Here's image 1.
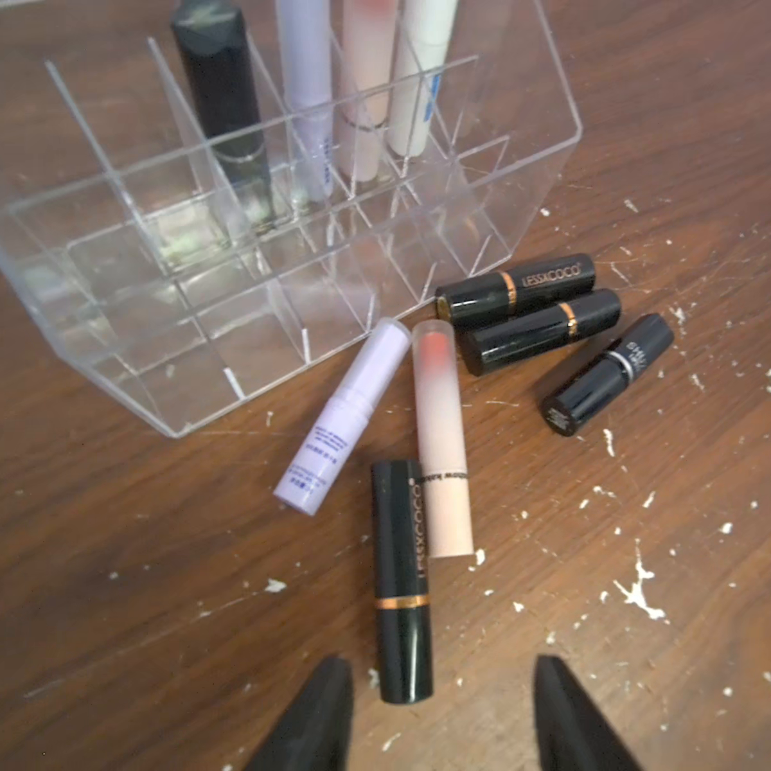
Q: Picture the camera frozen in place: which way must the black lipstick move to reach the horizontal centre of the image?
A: Left
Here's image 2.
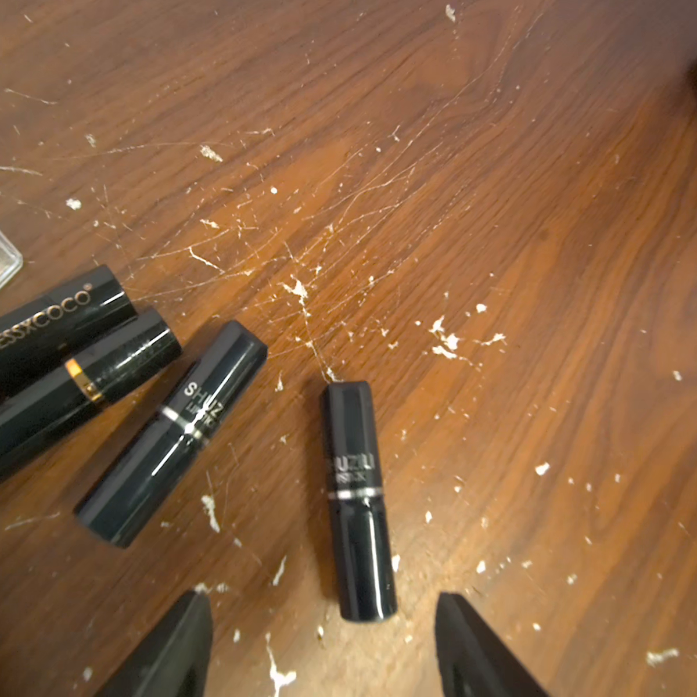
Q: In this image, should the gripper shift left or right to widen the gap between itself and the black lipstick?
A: Right
